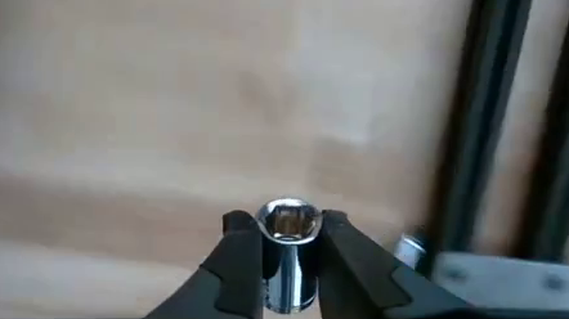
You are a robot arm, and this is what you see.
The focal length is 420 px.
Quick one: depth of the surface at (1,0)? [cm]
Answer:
Close to 20.3 cm.
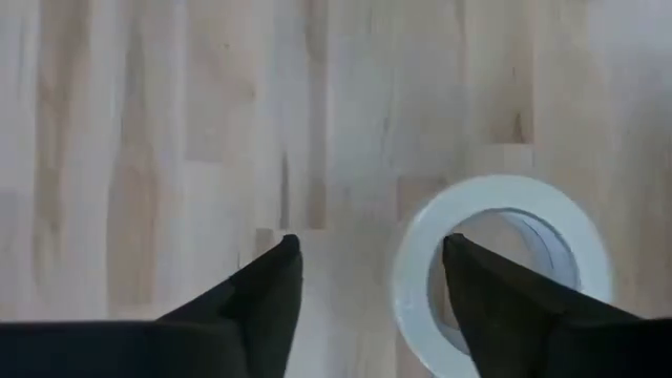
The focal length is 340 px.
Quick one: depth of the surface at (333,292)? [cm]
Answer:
Close to 21.1 cm.
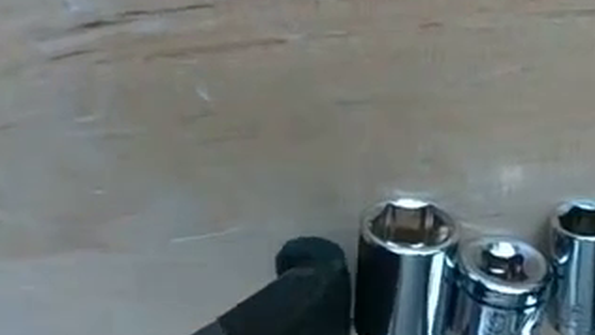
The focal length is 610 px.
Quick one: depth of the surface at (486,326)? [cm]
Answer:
Close to 9.0 cm.
